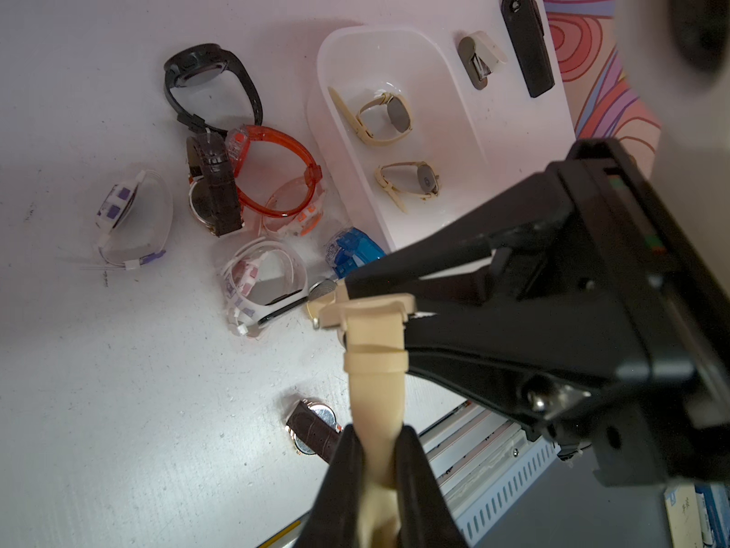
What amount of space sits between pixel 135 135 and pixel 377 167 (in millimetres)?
210

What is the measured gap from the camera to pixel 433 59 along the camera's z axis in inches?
12.78

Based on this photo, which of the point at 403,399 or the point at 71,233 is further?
the point at 71,233

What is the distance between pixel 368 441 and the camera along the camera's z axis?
0.288 ft

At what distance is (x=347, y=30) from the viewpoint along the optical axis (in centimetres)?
25.4

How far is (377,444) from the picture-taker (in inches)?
3.43

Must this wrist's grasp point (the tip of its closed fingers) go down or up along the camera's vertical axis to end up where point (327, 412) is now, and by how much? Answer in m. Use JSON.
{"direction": "down", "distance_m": 0.067}

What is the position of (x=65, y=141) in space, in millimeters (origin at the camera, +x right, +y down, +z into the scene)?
(-201, -84, 212)

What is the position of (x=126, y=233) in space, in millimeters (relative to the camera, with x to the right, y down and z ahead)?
(-169, -27, 223)

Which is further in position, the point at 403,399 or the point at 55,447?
the point at 55,447

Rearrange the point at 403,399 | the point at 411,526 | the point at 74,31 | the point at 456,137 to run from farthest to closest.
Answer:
the point at 456,137 > the point at 74,31 > the point at 403,399 > the point at 411,526

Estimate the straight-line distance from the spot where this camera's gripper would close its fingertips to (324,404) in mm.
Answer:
192

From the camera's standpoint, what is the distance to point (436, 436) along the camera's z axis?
33.6 cm

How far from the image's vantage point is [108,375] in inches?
8.29

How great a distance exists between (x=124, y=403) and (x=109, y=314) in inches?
2.25

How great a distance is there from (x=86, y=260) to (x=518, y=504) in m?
0.502

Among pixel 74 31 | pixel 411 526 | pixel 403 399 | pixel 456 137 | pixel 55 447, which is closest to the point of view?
pixel 411 526

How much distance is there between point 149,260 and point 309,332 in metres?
0.131

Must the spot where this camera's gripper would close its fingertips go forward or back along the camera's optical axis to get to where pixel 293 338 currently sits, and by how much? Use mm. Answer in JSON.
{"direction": "forward", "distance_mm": 177}

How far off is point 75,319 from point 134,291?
0.034 meters

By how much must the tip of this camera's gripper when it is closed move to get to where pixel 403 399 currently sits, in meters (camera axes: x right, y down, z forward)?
(0.008, -0.014, -0.003)

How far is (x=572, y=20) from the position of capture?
0.581 meters

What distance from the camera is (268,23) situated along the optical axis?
29.1 centimetres

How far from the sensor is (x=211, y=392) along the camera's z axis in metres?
0.238

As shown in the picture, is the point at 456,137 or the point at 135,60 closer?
the point at 135,60

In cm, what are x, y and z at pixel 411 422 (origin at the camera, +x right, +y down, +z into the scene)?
(5.0, 14.6, 32.2)

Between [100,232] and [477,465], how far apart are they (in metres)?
0.416
